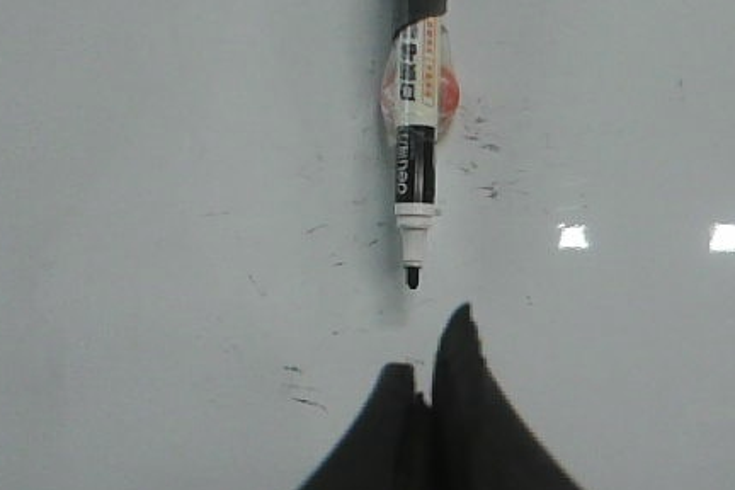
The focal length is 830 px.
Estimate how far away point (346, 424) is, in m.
0.315
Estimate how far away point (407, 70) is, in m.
0.299
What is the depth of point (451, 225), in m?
0.320
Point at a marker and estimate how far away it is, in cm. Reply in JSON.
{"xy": [415, 97], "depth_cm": 29.8}
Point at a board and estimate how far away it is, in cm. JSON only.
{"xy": [96, 67], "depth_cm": 33.3}
